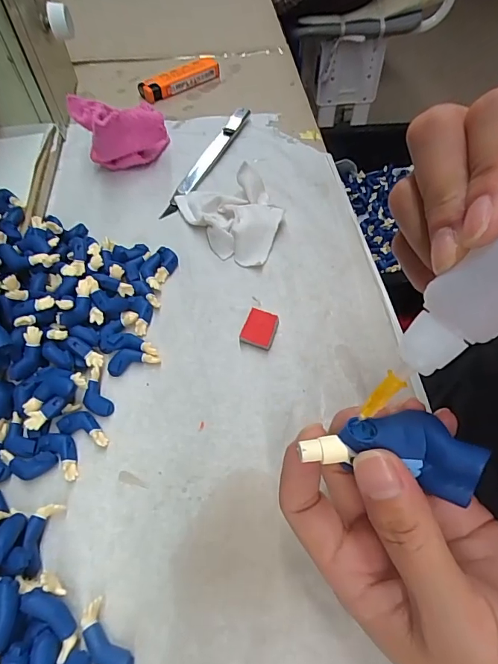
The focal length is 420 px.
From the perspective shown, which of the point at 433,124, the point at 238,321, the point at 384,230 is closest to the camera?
the point at 433,124

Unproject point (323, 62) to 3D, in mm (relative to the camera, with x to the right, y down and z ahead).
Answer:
(189, -685, 1083)

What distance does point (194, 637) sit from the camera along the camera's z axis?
170 mm

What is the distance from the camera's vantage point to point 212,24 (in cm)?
68.5

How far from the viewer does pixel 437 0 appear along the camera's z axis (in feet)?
3.33

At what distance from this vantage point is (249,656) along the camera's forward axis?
166mm

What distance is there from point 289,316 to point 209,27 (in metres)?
0.66

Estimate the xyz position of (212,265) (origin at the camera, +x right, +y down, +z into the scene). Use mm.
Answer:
(-24, -44, 284)

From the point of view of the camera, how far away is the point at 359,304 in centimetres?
26.0

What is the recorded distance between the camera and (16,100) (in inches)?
12.94

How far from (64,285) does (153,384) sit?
0.08 meters

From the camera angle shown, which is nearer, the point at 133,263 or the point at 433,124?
the point at 433,124

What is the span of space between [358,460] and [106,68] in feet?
1.51

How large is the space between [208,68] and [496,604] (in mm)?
452

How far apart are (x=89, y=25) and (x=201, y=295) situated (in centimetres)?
79.6

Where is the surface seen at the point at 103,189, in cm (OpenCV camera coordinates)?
(-11.1, -10.9, 32.7)

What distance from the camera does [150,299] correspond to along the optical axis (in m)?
0.26

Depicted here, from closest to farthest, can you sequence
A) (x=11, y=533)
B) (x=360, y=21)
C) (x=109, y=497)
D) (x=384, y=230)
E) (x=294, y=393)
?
(x=11, y=533)
(x=109, y=497)
(x=294, y=393)
(x=384, y=230)
(x=360, y=21)

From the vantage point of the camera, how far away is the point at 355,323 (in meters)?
0.25

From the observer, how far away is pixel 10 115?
13.29 inches

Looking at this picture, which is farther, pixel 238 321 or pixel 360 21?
pixel 360 21

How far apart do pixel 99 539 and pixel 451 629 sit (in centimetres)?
14.5
